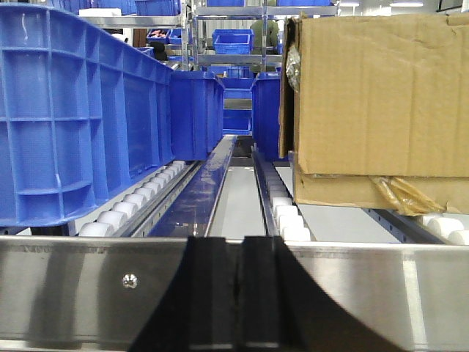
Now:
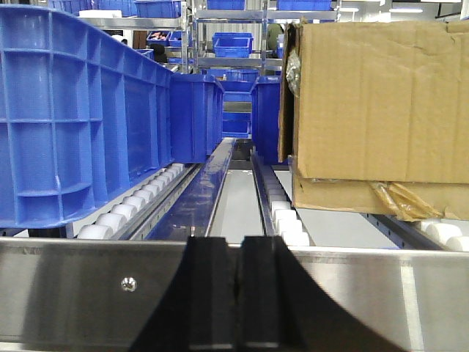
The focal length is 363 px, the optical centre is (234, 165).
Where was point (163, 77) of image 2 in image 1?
[162, 74]
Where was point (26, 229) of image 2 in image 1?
[28, 228]
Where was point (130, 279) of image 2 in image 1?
[131, 276]
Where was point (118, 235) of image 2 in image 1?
[119, 232]
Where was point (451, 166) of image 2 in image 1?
[452, 159]
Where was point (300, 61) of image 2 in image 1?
[300, 57]
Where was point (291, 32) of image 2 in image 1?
[290, 27]
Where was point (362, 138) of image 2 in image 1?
[363, 133]
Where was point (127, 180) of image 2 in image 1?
[128, 178]
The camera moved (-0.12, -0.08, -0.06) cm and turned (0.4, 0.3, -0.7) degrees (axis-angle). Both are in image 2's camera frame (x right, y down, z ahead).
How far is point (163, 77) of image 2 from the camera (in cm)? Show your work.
In image 1: (162, 74)
Lens distortion: small
Without the rotation = (162, 74) rotated by (-0.4, -0.3, 0.7) degrees = (161, 76)
Parallax in x = 161 - 163 = -2 px, too small to triangulate
Depth ≈ 58.5 cm
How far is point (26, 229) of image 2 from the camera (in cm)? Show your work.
In image 1: (28, 228)
Lens distortion: small
Without the rotation = (28, 228) rotated by (-0.4, -0.3, 0.7) degrees = (24, 228)
Parallax in x = 24 - 26 = -2 px, too small to triangulate
Depth ≈ 29.1 cm
